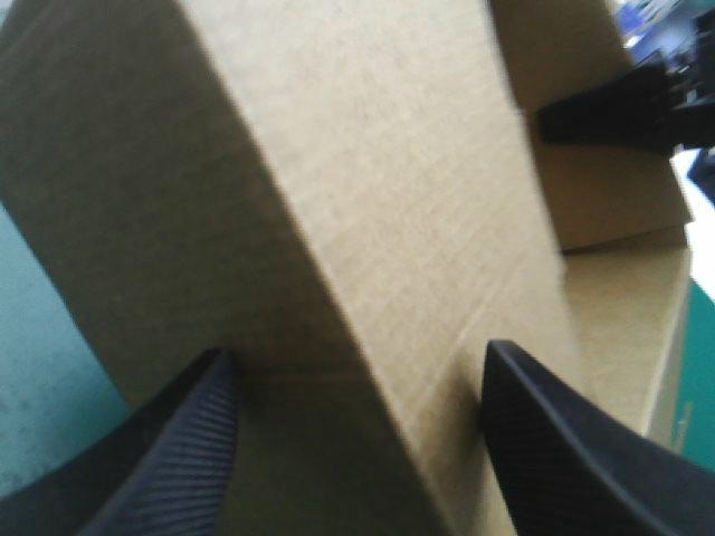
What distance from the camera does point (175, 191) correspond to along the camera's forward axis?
0.341 feet

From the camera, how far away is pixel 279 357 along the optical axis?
110mm

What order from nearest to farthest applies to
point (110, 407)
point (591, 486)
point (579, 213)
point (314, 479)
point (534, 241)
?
point (591, 486)
point (314, 479)
point (534, 241)
point (110, 407)
point (579, 213)

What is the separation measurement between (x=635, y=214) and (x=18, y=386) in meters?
0.414

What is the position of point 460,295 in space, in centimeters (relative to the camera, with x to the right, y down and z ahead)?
(2.6, 1.3, 13.4)

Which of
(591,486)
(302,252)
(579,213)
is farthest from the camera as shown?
(579,213)

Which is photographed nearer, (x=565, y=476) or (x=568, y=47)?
(x=565, y=476)

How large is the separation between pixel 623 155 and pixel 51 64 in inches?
14.60

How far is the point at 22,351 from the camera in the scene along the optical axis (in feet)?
1.086

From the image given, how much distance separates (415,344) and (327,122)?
0.154 feet

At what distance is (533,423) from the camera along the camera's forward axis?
91mm

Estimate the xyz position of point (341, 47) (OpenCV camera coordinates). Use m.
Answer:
(-0.002, -0.039, 0.113)

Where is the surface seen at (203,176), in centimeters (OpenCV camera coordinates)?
(-2.6, -1.1, 9.7)

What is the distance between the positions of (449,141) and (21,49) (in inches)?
3.93

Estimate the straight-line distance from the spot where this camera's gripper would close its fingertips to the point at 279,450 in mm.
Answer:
26

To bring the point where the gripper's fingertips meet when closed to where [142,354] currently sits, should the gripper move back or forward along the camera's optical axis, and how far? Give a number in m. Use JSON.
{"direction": "forward", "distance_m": 0.026}

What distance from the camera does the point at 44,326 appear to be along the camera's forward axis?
0.342 metres

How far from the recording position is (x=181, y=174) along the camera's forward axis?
100 millimetres

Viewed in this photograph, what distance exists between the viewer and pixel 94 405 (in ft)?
1.096

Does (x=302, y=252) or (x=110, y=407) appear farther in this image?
(x=110, y=407)

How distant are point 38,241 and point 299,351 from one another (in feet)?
0.293

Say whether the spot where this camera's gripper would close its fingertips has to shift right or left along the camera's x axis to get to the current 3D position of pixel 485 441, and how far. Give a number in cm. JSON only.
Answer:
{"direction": "right", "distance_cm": 2.7}

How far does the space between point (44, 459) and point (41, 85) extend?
27.3 cm

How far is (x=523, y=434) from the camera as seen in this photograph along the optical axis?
9.5 centimetres

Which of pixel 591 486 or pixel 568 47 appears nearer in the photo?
pixel 591 486

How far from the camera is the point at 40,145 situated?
0.125 metres

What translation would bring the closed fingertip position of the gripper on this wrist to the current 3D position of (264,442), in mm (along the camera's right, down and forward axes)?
(-22, 16, 10)
